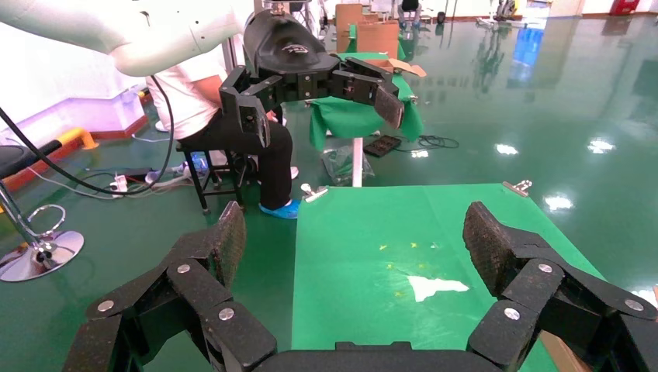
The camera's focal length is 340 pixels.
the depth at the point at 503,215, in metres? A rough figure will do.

The depth of the point at 503,215 is 0.99 m.

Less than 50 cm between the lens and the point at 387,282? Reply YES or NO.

NO.

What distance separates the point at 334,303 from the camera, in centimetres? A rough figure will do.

The z-distance from the camera to the point at 334,303 is 75 cm.

